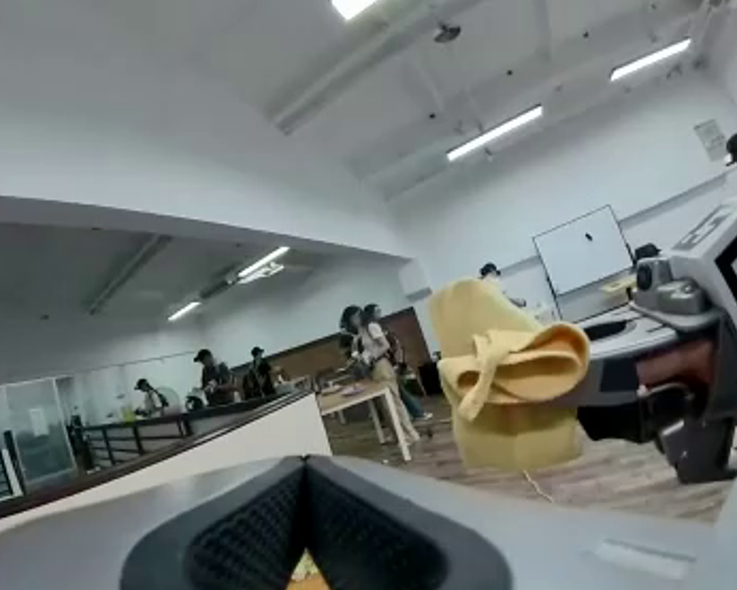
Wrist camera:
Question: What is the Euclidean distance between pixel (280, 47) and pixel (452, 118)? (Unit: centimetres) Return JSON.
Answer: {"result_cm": 274.1}

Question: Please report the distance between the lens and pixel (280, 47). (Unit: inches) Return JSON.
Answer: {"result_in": 93.9}

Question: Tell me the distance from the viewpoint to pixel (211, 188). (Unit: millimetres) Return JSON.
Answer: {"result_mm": 1932}

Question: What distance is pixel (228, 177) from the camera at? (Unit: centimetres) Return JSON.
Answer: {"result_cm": 213.4}

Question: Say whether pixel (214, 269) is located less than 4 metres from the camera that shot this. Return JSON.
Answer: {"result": false}

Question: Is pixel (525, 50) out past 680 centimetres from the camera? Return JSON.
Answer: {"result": false}

